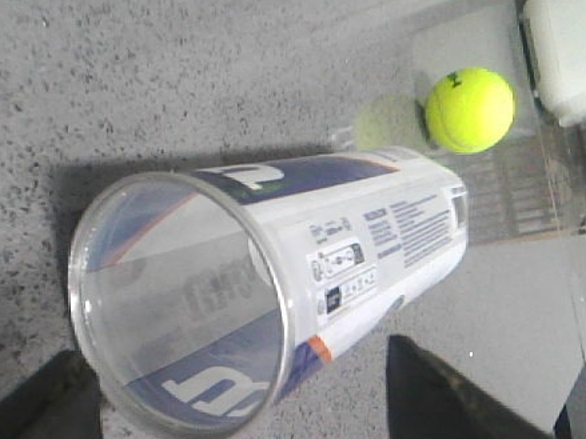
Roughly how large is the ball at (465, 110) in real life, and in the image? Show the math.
Physical size: about 6.4 cm
Endpoints: (425, 110), (514, 110)
Size in the image = 514 - 425 = 89 px
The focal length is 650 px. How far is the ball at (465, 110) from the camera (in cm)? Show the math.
Depth = focal length * physical size / size in the image = 650 * 6.4 / 89 = 46.7 cm
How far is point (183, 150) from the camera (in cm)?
25.8
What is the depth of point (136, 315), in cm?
20.7
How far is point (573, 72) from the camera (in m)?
0.951
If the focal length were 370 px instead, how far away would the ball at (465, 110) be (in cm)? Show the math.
Depth = focal length * physical size / size in the image = 370 * 6.4 / 89 = 26.6 cm
